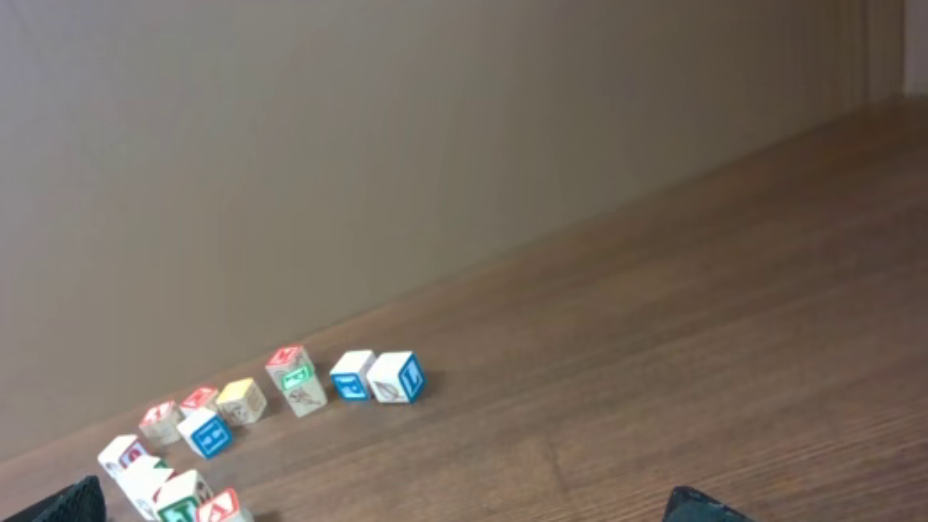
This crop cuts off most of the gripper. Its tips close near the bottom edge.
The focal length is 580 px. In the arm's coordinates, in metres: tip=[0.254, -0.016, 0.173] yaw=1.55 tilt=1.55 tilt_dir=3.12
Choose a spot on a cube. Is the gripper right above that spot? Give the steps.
Cube: pixel (398, 378)
Spot straight below the gripper: below the image
Error right in the image ≈ -0.054 m
Error up in the image ≈ 0.304 m
Image right, in the arm's axes = (cos(yaw), sin(yaw)) = (cos(1.55), sin(1.55)) = (0.021, 1.000)
Image up, in the arm's axes = (-sin(yaw), cos(yaw)) = (-1.000, 0.021)
Move = error right × image right + error up × image up = -0.054 × (0.021, 1.000) + 0.304 × (-1.000, 0.021) = (-0.305, -0.048) m
Goal = tip + move = (0.254, -0.016) + (-0.305, -0.048) = (-0.051, -0.064) m
Distance to move = √((-0.305)² + (-0.048)²) = 0.309 m
Lined up (within 0.02 m)? 0.309 ≥ 0.02, so no
